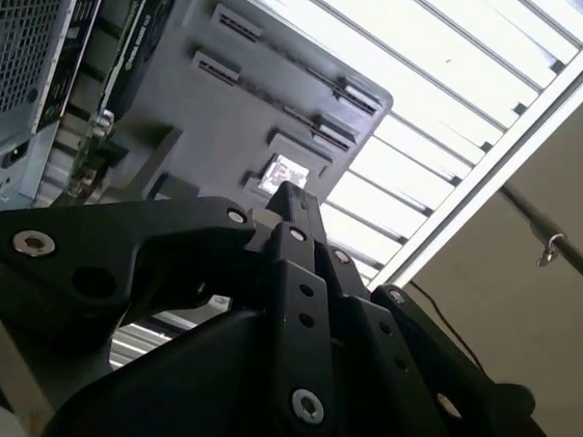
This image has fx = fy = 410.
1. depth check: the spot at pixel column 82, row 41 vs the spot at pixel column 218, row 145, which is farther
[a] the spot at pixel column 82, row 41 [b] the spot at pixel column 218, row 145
b
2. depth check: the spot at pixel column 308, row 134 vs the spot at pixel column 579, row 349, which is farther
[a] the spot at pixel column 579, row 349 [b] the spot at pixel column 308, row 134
a
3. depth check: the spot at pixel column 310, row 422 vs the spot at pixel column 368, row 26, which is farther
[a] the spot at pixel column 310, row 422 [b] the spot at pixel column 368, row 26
b
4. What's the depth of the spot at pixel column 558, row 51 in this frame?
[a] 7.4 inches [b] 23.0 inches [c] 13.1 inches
c
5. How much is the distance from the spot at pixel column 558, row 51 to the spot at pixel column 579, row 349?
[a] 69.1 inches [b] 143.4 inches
a
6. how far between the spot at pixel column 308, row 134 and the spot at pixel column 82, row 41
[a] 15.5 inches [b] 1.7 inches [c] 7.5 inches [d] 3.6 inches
c
